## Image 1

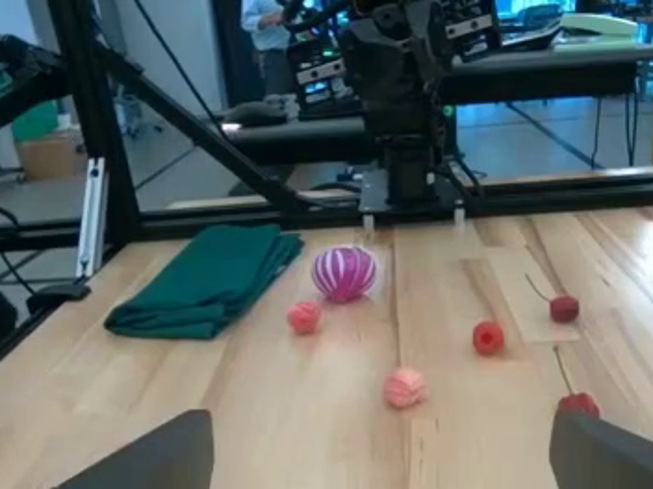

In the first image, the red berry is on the right.
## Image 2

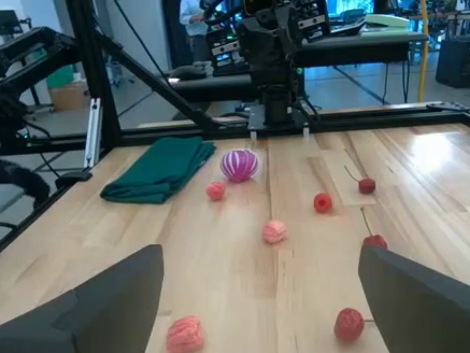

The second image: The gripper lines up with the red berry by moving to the right.
